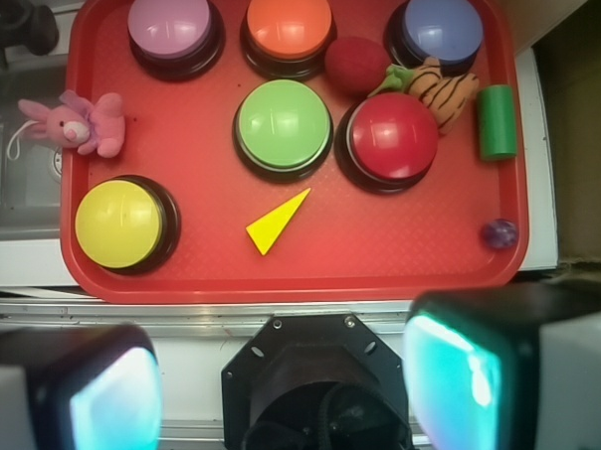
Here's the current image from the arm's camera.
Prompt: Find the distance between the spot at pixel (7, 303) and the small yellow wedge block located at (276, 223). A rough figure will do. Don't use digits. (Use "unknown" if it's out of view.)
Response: ten inches

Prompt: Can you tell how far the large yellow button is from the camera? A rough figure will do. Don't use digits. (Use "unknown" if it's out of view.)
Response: ten inches

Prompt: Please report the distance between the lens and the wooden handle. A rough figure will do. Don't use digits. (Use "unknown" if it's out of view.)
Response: unknown

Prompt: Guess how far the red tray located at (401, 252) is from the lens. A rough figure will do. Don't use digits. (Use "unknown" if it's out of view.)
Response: twelve inches

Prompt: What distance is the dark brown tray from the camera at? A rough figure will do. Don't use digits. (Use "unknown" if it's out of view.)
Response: unknown

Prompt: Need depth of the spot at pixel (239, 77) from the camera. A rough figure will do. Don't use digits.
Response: twelve inches

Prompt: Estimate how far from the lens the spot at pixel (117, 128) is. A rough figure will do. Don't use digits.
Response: ten inches

